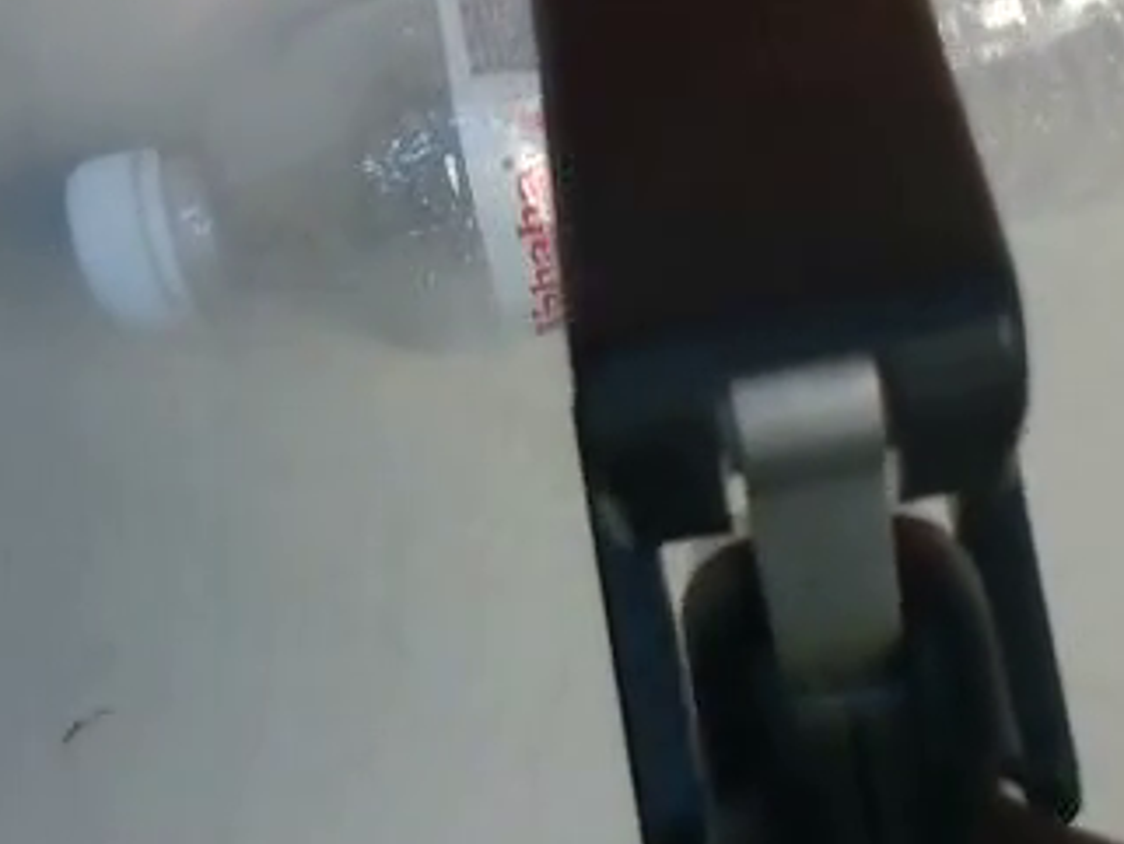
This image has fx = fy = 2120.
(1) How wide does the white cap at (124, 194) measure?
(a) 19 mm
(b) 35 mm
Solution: (a) 19 mm
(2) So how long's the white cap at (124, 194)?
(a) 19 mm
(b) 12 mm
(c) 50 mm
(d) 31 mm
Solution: (d) 31 mm
